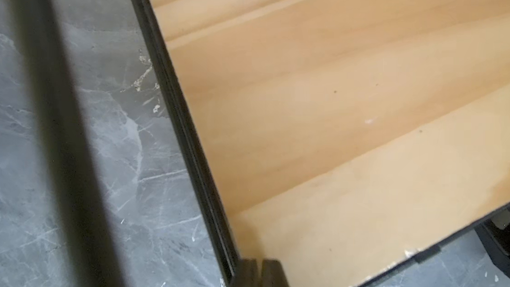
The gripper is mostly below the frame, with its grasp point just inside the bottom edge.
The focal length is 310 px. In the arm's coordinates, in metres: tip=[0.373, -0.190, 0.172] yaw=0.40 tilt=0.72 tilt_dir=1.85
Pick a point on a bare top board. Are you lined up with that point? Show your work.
Bare top board: pixel (423, 15)
Spot straight below the gripper: (230, 221)
Offset right in the image ≈ 0.071 m
Offset up in the image ≈ 0.089 m
Image right, in the arm's axes = (cos(yaw), sin(yaw)) = (cos(0.40), sin(0.40)) = (0.921, 0.389)
Image up, in the arm's axes = (-sin(yaw), cos(yaw)) = (-0.389, 0.921)
Move = offset right × image right + offset up × image up = 0.071 × (0.921, 0.389) + 0.089 × (-0.389, 0.921) = (0.031, 0.110) m
Target = tip + move = (0.373, -0.190) + (0.031, 0.110) = (0.404, -0.080) m
Length of the move = √(0.031² + 0.110²) = 0.114 m
Lined up (within 0.02 m)? 0.114 ≥ 0.02, so no
